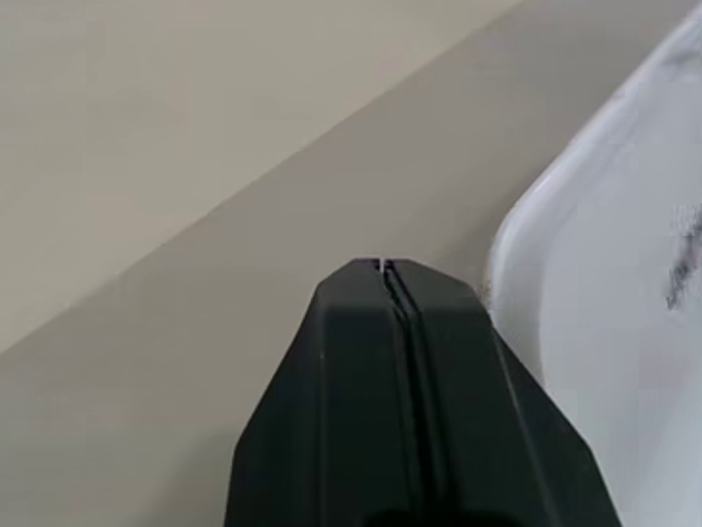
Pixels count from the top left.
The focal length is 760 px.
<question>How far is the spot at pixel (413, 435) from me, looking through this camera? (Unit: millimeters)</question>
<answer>63 millimeters</answer>
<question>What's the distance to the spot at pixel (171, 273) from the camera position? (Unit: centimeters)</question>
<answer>23.9 centimeters</answer>
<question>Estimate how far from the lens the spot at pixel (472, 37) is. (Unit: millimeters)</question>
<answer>424 millimeters</answer>
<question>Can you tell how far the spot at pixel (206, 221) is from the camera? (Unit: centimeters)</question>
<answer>26.4 centimeters</answer>
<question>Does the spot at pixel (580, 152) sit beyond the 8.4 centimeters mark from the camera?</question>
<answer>yes</answer>
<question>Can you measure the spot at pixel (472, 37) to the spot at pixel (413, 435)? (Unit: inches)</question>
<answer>15.5 inches</answer>
